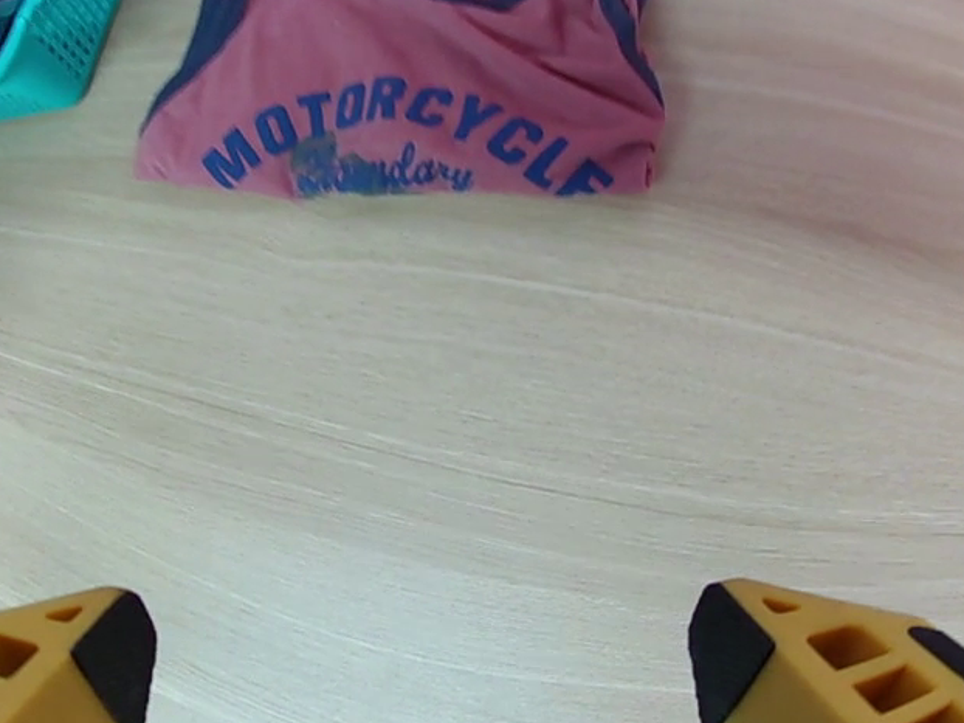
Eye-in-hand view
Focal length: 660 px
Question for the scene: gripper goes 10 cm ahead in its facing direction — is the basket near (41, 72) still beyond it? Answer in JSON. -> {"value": true}
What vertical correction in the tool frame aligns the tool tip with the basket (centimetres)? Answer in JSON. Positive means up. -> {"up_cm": 6.0}
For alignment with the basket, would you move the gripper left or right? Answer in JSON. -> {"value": "left"}
